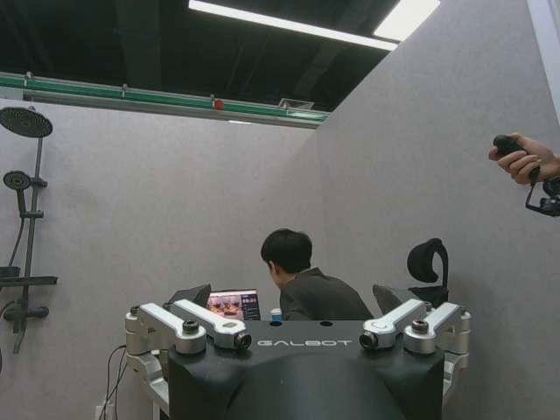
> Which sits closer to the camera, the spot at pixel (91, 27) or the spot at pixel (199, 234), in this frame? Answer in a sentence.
The spot at pixel (199, 234) is closer to the camera.
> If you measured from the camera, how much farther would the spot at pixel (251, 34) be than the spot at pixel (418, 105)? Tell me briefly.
9 ft.
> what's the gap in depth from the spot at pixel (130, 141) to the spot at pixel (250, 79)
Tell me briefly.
Looks like 10 ft.
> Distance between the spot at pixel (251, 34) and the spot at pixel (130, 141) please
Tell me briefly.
10 ft
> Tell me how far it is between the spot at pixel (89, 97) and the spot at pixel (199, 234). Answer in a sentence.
My estimate is 9 ft.
